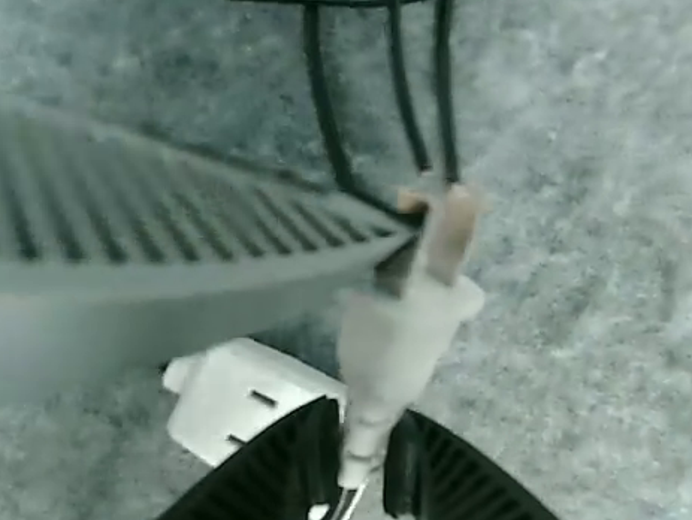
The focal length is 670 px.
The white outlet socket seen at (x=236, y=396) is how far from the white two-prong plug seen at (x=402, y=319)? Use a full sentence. Measured point to point, the white two-prong plug seen at (x=402, y=319) and the white outlet socket seen at (x=236, y=396) are 7.5 centimetres apart.
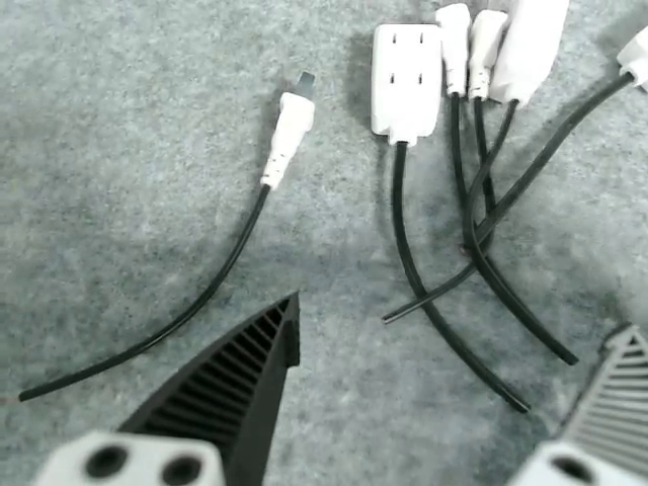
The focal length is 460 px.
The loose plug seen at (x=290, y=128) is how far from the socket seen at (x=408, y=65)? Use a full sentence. Measured point to point, the socket seen at (x=408, y=65) and the loose plug seen at (x=290, y=128) are 5.9 centimetres apart.
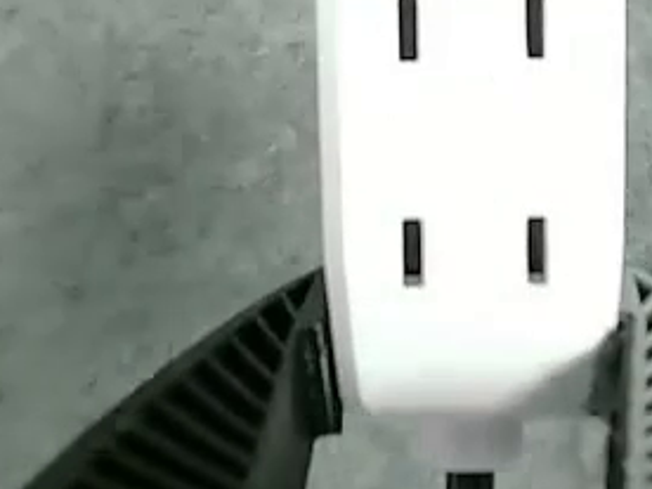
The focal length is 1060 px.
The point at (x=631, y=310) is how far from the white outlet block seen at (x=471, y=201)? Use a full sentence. Measured point to point, the white outlet block seen at (x=471, y=201) and the point at (x=631, y=310) are 2.2 centimetres apart.
